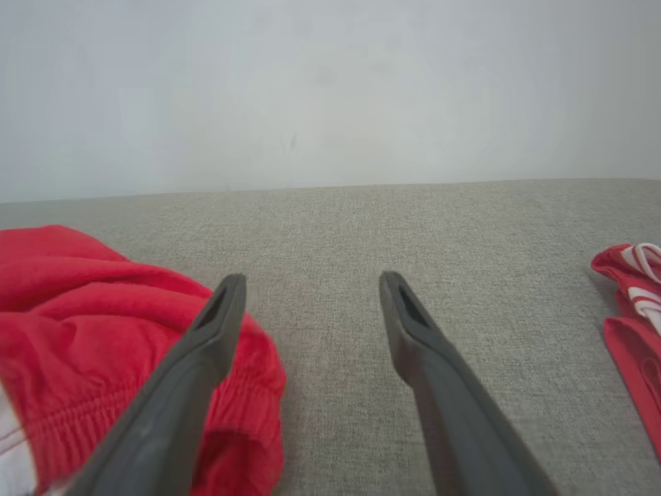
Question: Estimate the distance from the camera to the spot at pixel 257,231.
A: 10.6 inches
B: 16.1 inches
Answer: A

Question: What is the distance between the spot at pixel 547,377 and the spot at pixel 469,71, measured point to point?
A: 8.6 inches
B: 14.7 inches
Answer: B

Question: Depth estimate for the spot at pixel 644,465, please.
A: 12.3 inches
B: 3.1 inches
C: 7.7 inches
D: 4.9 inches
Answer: D

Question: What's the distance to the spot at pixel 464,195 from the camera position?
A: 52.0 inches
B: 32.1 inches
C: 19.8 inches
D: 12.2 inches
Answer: D

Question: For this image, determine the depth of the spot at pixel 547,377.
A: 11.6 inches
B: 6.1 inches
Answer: B

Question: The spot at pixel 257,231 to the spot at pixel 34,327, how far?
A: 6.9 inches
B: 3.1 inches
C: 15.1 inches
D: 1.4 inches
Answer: A

